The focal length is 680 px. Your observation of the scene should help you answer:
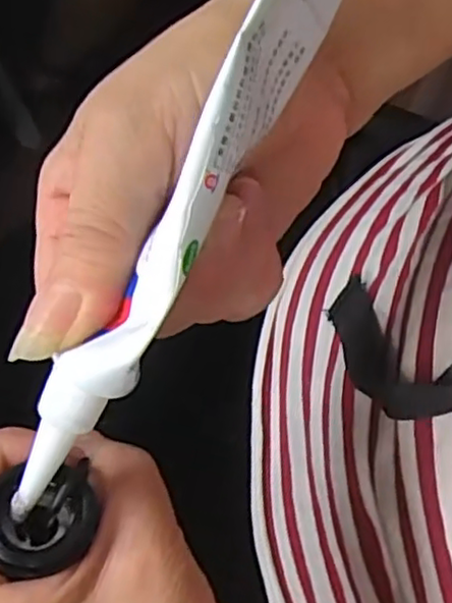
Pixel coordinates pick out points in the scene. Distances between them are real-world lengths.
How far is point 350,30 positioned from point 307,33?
37 mm

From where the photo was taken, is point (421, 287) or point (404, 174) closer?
point (421, 287)

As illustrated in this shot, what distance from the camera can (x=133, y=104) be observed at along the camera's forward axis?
15.6cm

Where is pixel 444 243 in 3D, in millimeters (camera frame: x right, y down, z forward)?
(81, -21, 251)

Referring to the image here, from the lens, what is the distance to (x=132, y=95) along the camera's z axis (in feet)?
0.514

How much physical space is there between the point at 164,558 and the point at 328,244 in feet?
0.662

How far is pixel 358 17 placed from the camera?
188 millimetres

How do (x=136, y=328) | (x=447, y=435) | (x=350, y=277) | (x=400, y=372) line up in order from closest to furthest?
1. (x=136, y=328)
2. (x=447, y=435)
3. (x=400, y=372)
4. (x=350, y=277)

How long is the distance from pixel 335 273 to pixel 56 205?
174 millimetres

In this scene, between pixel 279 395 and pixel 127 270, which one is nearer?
pixel 127 270

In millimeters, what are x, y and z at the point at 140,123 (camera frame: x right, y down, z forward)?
(-20, -41, 156)

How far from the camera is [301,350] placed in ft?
1.054

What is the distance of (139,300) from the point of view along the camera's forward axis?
0.149 m

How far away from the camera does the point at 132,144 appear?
0.156m

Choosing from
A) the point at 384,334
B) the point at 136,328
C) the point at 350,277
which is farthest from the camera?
the point at 350,277

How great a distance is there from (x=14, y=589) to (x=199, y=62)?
0.131 m

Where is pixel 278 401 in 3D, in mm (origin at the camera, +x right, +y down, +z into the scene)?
(25, 47, 327)

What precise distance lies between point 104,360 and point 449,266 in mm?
144

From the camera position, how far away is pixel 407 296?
267 millimetres

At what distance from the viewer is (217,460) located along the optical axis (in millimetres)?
422

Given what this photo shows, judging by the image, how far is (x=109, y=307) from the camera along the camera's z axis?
0.158 m

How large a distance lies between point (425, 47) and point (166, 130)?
0.342 feet
